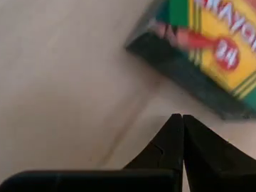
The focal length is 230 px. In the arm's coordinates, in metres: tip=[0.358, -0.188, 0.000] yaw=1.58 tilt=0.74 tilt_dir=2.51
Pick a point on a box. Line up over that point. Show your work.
Box: at (224, 31)
Spot straight below the gripper: (177, 127)
Error right in the image: about 0.005 m
Error up in the image: about 0.039 m
Image right, in the arm's axes = (cos(yaw), sin(yaw)) = (cos(1.58), sin(1.58)) = (-0.009, 1.000)
Image up, in the arm's axes = (-sin(yaw), cos(yaw)) = (-1.000, -0.009)
Move = error right * image right + error up * image up = 0.005 * (-0.009, 1.000) + 0.039 * (-1.000, -0.009) = (-0.039, 0.005) m
New position = tip + move = (0.358, -0.188) + (-0.039, 0.005) = (0.319, -0.183) m
Length of the move = sqrt((-0.039)^2 + 0.005^2) = 0.039 m
Lined up before moving (within 0.02 m)? 0.039 >= 0.02, so no
